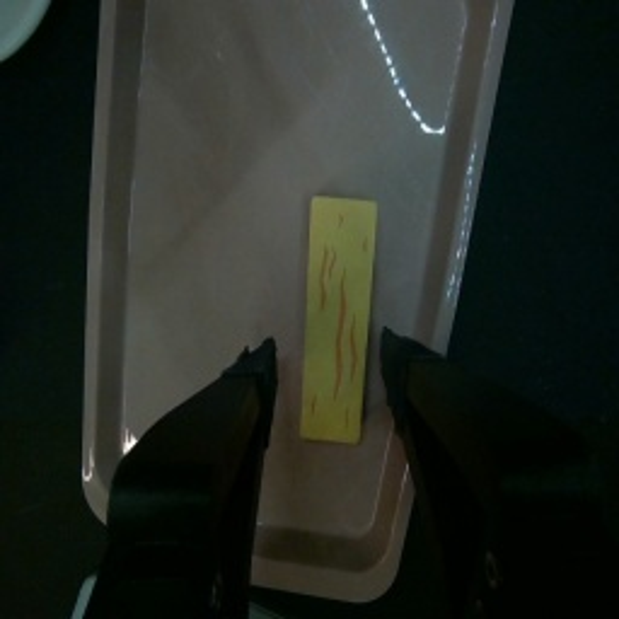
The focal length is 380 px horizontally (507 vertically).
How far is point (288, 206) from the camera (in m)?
0.154
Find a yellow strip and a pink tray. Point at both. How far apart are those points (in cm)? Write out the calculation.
Yellow strip: pixel (339, 286), depth ~ 15.0 cm
Pink tray: pixel (170, 267), depth ~ 16.1 cm
Gap across the image ~ 7.1 cm
Depth gap = 16.1 - 15.0 = 1.1 cm
Straight-line distance = sqrt(gap across the image**2 + depth gap**2) = sqrt(7.1**2 + 1.1**2) = 7.2 cm
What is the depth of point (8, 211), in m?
0.167
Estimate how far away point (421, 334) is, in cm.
15.4
